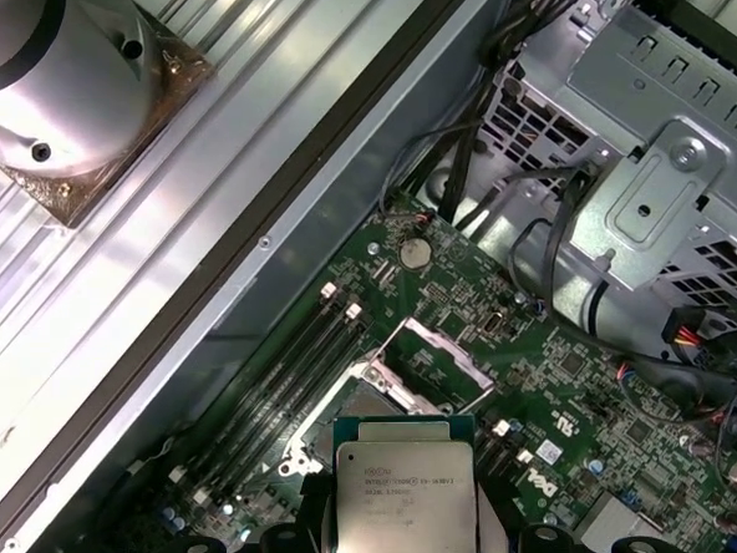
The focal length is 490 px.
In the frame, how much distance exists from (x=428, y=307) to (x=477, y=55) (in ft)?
0.504

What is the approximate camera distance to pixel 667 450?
305 millimetres

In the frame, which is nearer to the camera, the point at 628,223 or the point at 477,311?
the point at 628,223

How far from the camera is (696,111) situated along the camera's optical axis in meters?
0.245

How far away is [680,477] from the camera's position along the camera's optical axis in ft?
0.995

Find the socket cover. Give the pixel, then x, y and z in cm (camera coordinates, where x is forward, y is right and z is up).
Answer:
(441,353), at (31.8, 4.7, -5.0)

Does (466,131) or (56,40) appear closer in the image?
(56,40)

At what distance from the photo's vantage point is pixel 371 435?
0.504 ft

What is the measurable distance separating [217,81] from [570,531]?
1.288 ft

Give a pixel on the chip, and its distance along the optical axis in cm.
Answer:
(406,508), 14.2 cm

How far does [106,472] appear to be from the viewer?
9.41 inches

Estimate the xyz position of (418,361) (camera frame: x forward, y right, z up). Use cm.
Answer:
(31.8, 3.3, -5.5)

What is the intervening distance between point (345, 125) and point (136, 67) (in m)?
0.230

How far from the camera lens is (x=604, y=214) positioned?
0.241m

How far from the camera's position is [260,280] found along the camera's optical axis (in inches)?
9.00

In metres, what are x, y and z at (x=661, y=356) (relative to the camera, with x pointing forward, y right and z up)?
(0.325, 0.196, -0.054)

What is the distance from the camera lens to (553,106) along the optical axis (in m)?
0.254

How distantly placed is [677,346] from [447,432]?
0.691 feet

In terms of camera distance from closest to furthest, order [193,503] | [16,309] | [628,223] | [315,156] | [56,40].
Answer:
[315,156] → [628,223] → [56,40] → [193,503] → [16,309]
